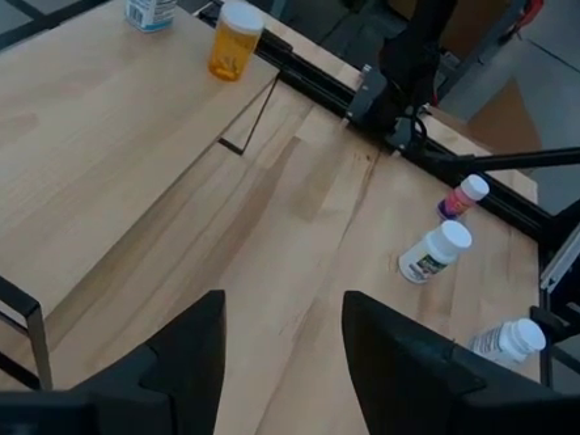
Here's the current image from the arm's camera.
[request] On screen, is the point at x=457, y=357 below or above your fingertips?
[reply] Below.
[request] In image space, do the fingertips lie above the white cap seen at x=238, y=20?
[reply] No.
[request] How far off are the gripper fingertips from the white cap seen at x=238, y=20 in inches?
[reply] Roughly 15.2 inches.
